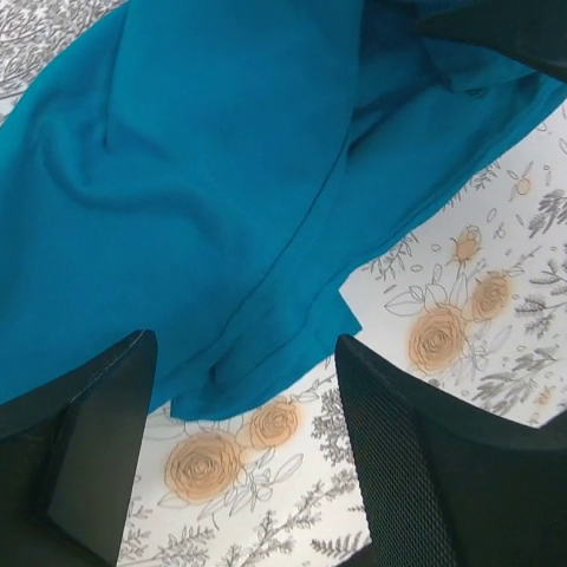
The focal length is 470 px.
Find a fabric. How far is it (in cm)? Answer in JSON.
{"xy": [206, 160], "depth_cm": 16.4}
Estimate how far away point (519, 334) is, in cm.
28.5
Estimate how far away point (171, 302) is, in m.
0.171
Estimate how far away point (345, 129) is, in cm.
18.2
